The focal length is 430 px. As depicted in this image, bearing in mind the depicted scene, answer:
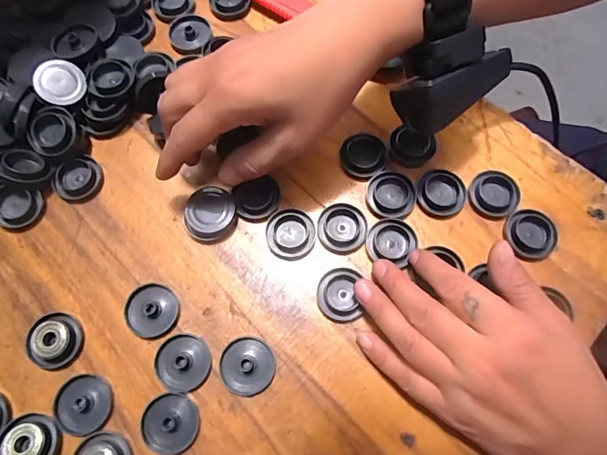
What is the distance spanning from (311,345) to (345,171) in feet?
0.39

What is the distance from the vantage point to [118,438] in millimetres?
247

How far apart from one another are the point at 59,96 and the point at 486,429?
33.7 cm

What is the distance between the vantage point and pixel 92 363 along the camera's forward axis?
0.26m

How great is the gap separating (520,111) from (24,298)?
86.7 cm

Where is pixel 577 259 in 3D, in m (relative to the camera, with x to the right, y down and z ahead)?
(0.180, 0.021, 0.280)

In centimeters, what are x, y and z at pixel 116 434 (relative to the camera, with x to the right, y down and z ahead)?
(-10.8, 12.0, 24.8)

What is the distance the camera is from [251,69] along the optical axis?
221 millimetres

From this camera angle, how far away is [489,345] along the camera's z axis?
0.22m

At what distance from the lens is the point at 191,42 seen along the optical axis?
33.9 cm

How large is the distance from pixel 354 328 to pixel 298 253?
0.06 m

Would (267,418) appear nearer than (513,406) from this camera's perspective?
No

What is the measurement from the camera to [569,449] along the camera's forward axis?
211mm

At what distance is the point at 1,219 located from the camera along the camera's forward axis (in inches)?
11.11

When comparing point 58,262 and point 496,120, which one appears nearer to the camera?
point 58,262

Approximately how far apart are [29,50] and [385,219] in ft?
0.93

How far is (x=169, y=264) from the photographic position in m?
0.28

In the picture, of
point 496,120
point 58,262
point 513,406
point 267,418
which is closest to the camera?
point 513,406

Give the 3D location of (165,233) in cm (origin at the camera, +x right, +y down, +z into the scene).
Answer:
(-9.2, 0.4, 28.7)

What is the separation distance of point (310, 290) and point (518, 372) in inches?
4.91

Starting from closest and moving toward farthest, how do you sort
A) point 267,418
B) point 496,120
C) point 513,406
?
point 513,406 → point 267,418 → point 496,120

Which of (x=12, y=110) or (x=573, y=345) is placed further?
(x=12, y=110)

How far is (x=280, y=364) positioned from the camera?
26.0 centimetres
